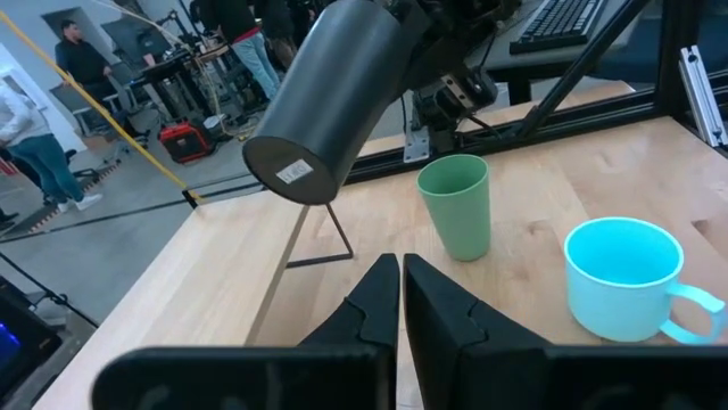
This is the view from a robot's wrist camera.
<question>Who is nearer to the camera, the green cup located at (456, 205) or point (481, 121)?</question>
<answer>the green cup located at (456, 205)</answer>
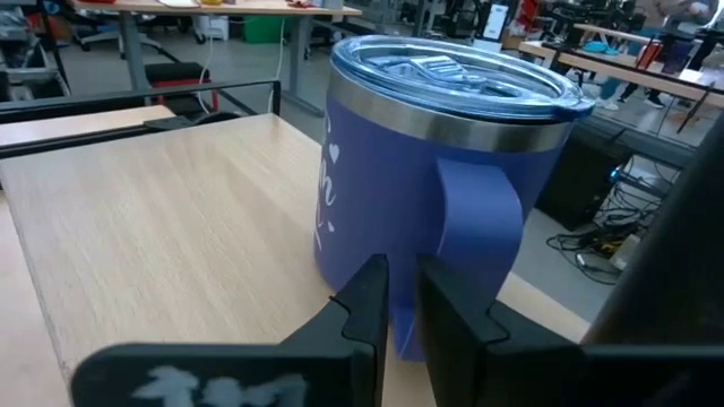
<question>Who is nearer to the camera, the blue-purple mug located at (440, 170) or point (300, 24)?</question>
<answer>the blue-purple mug located at (440, 170)</answer>
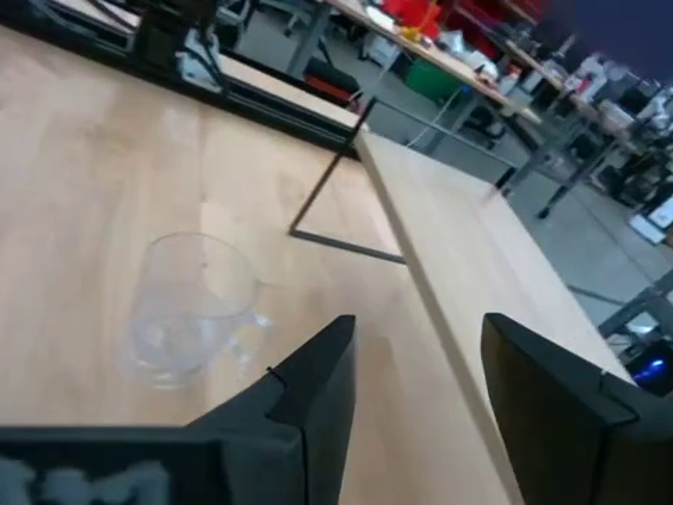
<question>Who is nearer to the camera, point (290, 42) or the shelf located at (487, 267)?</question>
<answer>the shelf located at (487, 267)</answer>
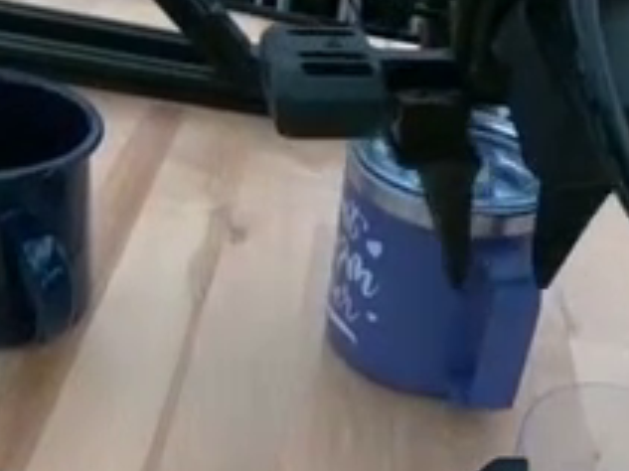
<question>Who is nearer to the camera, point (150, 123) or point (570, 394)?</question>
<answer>point (570, 394)</answer>
